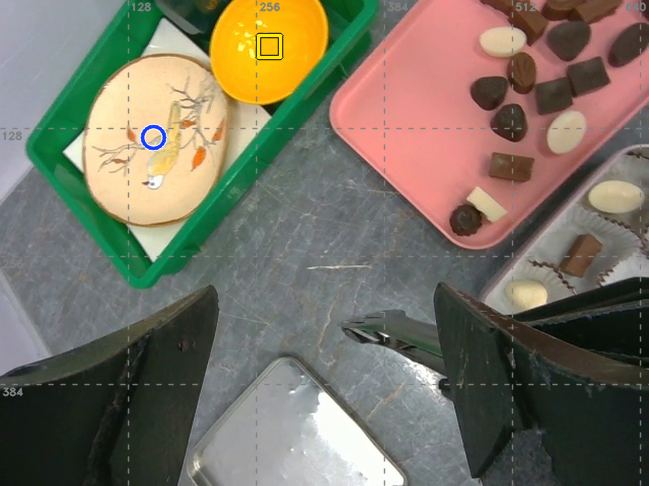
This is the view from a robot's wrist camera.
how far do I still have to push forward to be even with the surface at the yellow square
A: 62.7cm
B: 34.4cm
B: 34.4cm
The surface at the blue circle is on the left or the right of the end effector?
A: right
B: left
B: left
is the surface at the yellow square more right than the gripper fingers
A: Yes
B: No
B: No
